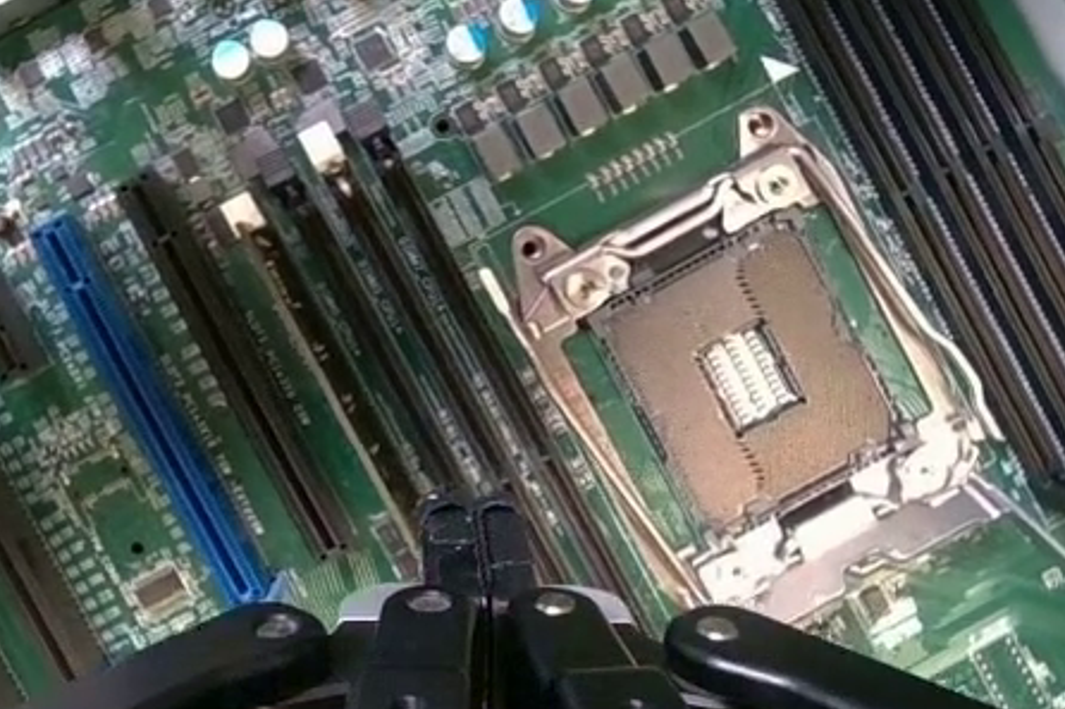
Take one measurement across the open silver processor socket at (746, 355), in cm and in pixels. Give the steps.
Actual size ≈ 8.5 cm
Opposite edges: (662, 208), (866, 562)
Apparent size = √((866 − 662)² + (562 − 208)²) = 409 px
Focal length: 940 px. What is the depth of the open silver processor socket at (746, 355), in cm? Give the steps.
Depth = focal length × actual size ÷ apparent size = 940 × 8.5 ÷ 409 = 19.5 cm
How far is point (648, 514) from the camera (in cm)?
20.2
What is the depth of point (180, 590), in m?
0.203
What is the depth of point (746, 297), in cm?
20.2
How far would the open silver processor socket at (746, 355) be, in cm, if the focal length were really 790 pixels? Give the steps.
Depth = focal length × actual size ÷ apparent size = 790 × 8.5 ÷ 409 = 16.4 cm
